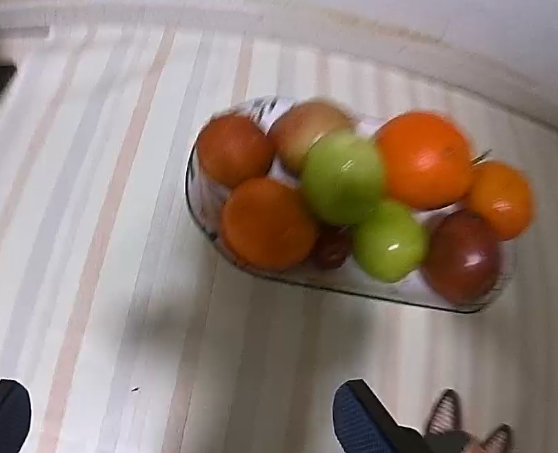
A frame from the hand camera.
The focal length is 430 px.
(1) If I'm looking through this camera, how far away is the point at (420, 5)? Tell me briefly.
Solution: Looks like 38 cm.
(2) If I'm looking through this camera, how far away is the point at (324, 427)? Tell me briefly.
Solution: Looks like 27 cm.
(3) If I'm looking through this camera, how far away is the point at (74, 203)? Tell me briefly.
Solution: Looks like 30 cm.
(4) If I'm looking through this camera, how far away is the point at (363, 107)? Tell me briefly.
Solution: Looks like 40 cm.
